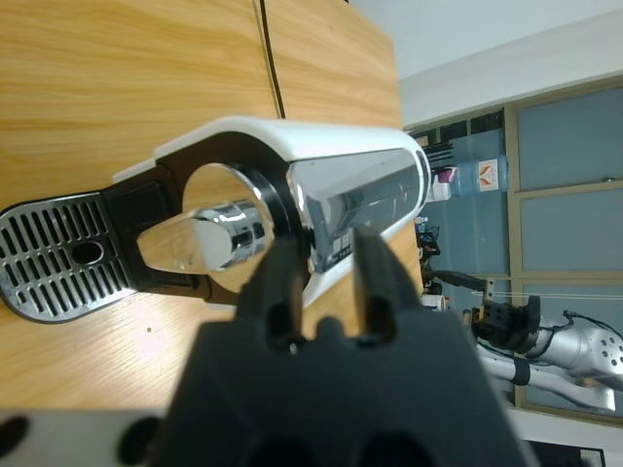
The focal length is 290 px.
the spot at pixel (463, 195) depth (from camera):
86.6 in
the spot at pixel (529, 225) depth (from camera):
82.6 in
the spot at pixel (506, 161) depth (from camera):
79.6 in
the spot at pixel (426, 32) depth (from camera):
66.3 in
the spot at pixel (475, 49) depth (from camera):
67.4 in
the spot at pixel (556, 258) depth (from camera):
81.4 in
